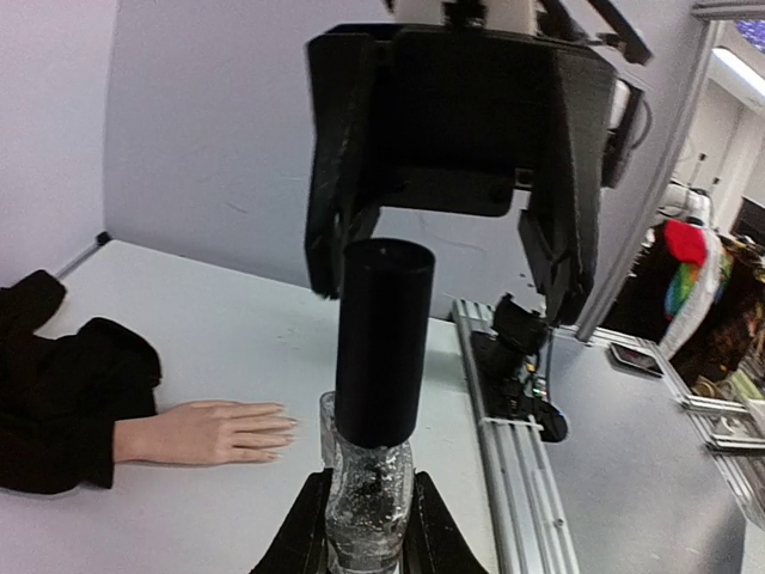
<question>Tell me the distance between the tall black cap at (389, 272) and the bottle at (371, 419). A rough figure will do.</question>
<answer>around 3 centimetres</answer>
